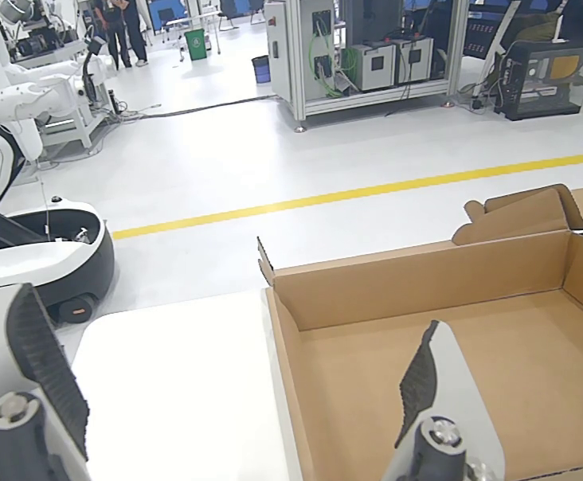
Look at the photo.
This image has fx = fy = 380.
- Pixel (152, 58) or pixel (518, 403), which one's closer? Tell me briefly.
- Pixel (518, 403) is nearer the lens.
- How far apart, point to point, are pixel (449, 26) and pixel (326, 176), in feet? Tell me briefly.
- roughly 5.3 feet
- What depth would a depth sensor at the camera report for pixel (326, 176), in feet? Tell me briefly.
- Its depth is about 7.9 feet.
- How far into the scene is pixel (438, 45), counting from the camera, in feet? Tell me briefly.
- It's roughly 10.8 feet from the lens.
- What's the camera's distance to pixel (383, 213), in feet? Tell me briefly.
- Close to 6.6 feet.
